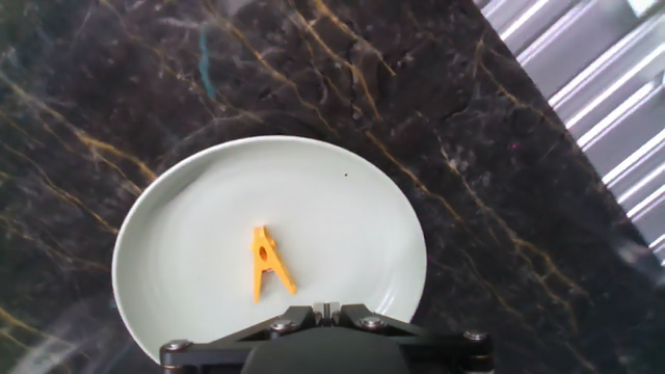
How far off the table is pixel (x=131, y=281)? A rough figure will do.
2 cm
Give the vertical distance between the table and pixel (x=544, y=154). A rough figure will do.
0 cm
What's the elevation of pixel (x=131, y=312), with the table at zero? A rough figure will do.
3 cm
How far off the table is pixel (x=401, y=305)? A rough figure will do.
2 cm
